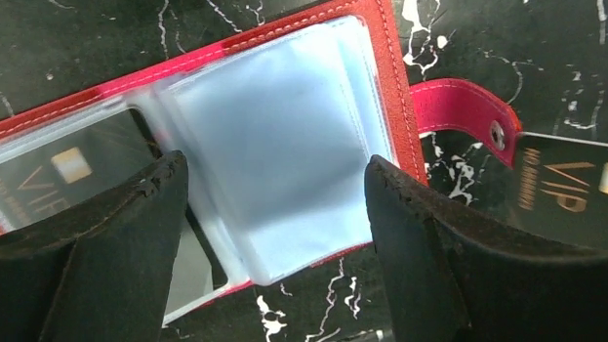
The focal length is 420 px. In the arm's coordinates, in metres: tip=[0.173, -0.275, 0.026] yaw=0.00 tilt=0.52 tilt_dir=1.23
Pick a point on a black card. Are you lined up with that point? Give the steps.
Black card: at (600, 195)
Where the gripper would land: (273, 159)
Offset right in the image ~ 0.082 m
Offset up in the image ~ 0.008 m (measured in the arm's xy plane; from this camera angle, the point appears below the landing spot)
Image right, in the arm's axes = (cos(yaw), sin(yaw)) = (cos(0.00), sin(0.00)) = (1.000, 0.000)
Image up, in the arm's axes = (-sin(yaw), cos(yaw)) = (0.000, 1.000)
Move = offset right * image right + offset up * image up = 0.082 * (1.000, 0.000) + 0.008 * (0.000, 1.000) = (0.082, 0.008) m
Target = tip + move = (0.173, -0.275) + (0.082, 0.008) = (0.255, -0.267) m
Length of the move = sqrt(0.082**2 + 0.008**2) = 0.082 m
Lined up (within 0.02 m)? 0.082 >= 0.02, so no
